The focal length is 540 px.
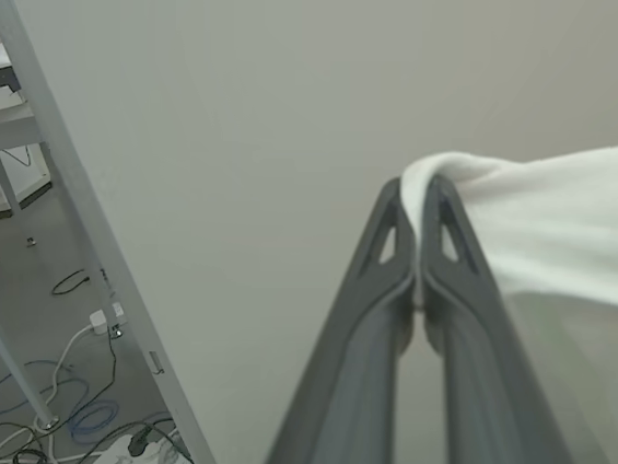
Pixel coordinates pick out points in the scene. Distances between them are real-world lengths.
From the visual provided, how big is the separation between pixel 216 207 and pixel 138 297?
15.2 centimetres

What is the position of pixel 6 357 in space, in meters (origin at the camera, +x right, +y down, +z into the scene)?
(-0.653, 0.267, 1.314)

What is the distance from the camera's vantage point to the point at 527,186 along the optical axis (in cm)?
11.1

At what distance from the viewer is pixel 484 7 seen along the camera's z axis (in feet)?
1.451

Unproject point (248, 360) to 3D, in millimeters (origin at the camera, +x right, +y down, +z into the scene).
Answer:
(-68, 151, 682)

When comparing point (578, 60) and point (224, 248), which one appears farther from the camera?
point (224, 248)

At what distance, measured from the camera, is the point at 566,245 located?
0.112 m

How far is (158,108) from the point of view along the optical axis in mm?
534

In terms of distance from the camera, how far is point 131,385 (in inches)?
56.66

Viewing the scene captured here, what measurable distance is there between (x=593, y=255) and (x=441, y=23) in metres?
0.398

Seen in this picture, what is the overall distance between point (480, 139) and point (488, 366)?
474 mm

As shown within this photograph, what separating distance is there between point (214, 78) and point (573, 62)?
1.116 feet

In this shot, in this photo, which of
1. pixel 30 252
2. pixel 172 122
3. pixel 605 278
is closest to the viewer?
pixel 605 278

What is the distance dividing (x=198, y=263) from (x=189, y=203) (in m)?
0.074

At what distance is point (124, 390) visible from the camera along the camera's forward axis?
1433 mm

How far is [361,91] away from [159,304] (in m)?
0.342

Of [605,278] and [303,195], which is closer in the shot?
[605,278]

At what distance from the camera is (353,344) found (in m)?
0.073

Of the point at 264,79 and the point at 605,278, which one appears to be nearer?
the point at 605,278

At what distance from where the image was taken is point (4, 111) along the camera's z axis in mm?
630

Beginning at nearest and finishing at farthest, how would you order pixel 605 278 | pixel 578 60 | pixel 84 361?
pixel 605 278 → pixel 578 60 → pixel 84 361

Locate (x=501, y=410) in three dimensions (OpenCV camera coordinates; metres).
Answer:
(0.022, 0.021, 0.062)

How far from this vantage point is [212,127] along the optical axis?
53.7 cm
